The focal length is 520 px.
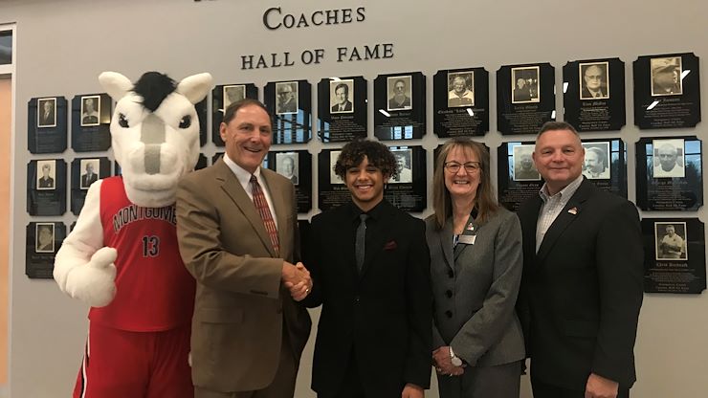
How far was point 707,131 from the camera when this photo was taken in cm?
225

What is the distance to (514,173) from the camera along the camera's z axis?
2.42 m

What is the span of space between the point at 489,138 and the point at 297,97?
1.00 metres

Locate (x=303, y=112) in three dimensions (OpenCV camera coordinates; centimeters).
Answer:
(-26, -45, 269)

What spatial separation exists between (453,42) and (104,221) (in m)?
1.76

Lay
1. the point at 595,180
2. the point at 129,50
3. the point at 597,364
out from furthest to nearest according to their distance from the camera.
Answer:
the point at 129,50 → the point at 595,180 → the point at 597,364

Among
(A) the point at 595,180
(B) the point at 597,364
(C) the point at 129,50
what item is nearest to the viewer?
(B) the point at 597,364

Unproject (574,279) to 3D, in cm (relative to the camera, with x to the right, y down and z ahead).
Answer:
(74, 27, 174)

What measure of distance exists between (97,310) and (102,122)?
4.65ft

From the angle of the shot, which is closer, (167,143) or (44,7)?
(167,143)

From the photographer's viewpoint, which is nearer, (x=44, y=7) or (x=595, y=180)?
(x=595, y=180)

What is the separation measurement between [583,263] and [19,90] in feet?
10.4

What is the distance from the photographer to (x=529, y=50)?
8.01ft

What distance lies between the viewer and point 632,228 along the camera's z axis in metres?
1.69

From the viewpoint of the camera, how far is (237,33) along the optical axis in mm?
2803

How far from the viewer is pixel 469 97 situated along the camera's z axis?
2477mm

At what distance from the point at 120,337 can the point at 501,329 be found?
4.40ft

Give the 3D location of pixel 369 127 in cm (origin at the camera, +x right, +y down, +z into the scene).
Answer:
(8, -36, 262)

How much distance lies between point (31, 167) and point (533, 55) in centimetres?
283

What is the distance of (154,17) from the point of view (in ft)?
9.53

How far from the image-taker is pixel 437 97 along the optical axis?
252 centimetres

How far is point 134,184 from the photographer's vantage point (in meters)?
1.83

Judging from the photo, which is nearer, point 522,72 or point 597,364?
point 597,364
